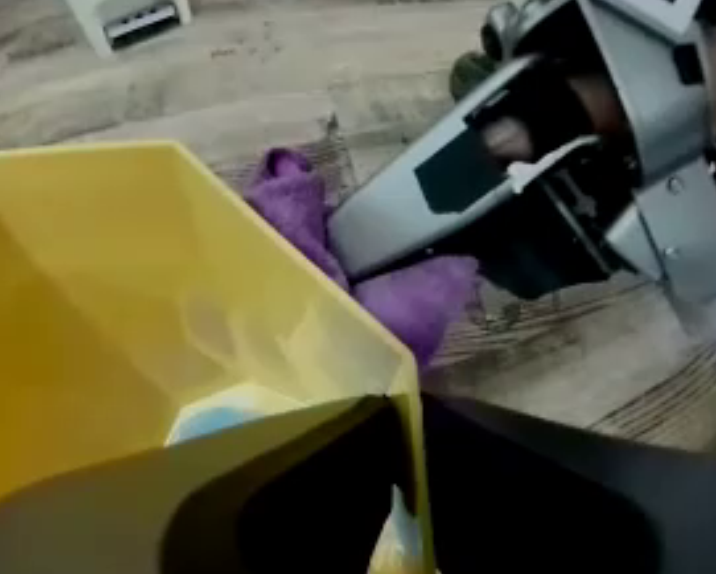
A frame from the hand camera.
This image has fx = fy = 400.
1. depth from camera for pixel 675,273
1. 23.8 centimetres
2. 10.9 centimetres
2
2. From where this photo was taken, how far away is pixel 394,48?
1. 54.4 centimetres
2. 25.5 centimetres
1
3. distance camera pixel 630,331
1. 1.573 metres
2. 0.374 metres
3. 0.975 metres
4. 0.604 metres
2
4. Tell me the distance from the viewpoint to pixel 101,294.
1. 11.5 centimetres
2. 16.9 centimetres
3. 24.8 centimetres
2
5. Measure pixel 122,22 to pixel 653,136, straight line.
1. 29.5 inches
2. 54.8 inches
1
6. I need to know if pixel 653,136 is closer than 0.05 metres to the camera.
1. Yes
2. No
2
